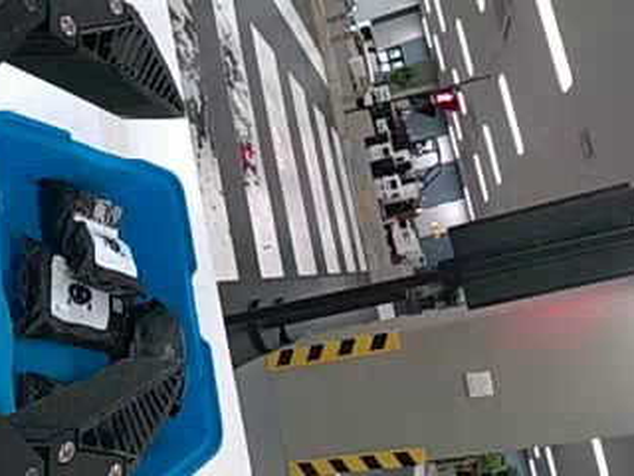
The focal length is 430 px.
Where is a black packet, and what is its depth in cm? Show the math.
Location: (76, 314)
Edge pixels: (21, 286), (127, 313)
Apparent size = √((127 - 21)² + (313 - 286)²) = 109 px
Actual size ≈ 9.7 cm
Distance = focal length × actual size / apparent size = 430 × 9.7 / 109 = 38.3 cm
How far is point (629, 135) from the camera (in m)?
3.37
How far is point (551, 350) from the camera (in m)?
2.21
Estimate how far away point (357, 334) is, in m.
2.56
